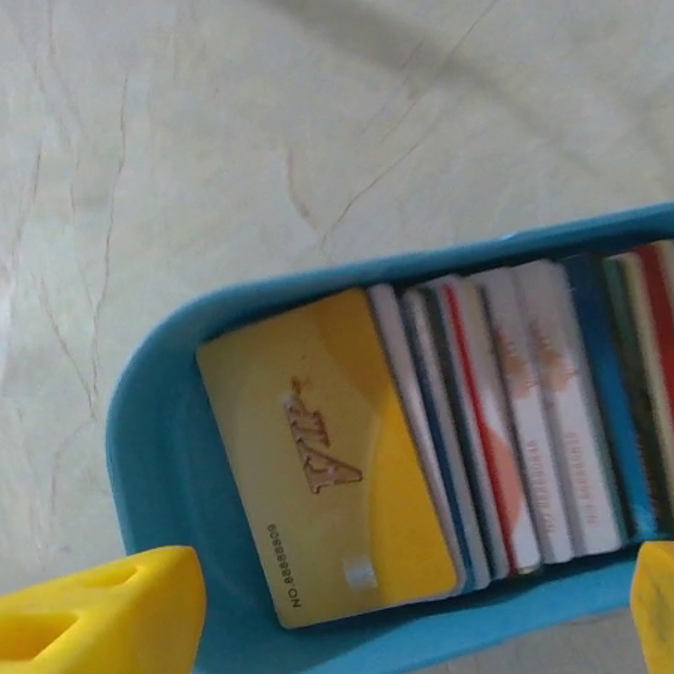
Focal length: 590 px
For alignment with the credit cards at column 565, row 433, would you move the gripper left or right? Return JSON.
Answer:
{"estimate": "right"}
Do I correct left or right to get aligned with the blue tray at column 163, row 448? Return JSON.
Answer:
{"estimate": "left"}
Give the along-axis distance from the fingertip plane to the credit cards at column 565, row 433. (in cm) A rough figure will do. Return JSON.
Answer:
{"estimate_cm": 7}
Tell me whether the jaws would still fall short of the blue tray at column 163, row 448 once pushed 10 cm along their axis. Return JSON.
Answer:
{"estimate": false}
